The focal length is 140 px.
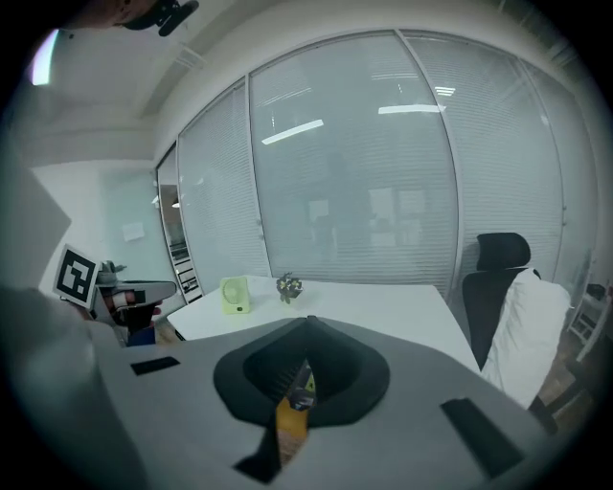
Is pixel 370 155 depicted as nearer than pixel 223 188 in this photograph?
Yes

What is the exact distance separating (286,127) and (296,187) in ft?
1.170

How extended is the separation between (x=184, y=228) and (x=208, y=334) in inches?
52.60

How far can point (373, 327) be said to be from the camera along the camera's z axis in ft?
1.276

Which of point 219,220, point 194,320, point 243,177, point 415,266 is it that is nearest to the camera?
point 194,320

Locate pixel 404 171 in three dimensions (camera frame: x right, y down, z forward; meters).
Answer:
(0.433, -0.327, 0.534)

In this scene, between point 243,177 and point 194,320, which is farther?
point 243,177

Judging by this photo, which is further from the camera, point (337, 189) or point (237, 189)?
point (237, 189)

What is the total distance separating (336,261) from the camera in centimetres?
74.0

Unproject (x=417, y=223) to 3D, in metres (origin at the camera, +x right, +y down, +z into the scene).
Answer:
(0.498, -0.098, 0.562)

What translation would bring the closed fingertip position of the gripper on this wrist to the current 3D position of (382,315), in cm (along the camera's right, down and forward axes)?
(26.2, 18.6, 32.5)

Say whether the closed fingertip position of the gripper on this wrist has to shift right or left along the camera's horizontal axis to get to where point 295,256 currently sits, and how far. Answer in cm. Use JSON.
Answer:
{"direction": "left", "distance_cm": 6.2}

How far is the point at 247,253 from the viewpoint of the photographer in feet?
3.137

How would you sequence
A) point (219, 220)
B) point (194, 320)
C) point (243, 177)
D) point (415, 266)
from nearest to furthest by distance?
point (194, 320) < point (415, 266) < point (243, 177) < point (219, 220)

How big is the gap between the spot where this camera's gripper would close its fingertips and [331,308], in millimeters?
466

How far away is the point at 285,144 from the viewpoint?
69.6 centimetres

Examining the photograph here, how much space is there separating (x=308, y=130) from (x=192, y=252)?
5.016ft

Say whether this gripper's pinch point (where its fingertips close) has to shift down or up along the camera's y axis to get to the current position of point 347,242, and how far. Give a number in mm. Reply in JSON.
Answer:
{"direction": "up", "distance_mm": 65}

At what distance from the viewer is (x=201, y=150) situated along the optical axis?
945 mm

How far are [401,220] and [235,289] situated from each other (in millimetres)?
794

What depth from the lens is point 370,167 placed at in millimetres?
584

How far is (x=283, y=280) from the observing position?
0.528 m

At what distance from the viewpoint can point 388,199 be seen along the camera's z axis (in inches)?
23.18

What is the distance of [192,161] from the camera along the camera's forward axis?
1.013 metres

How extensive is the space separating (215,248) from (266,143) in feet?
2.931

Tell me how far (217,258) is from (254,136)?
973 millimetres

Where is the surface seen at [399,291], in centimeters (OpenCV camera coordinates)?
(38.9, 19.6, 53.5)
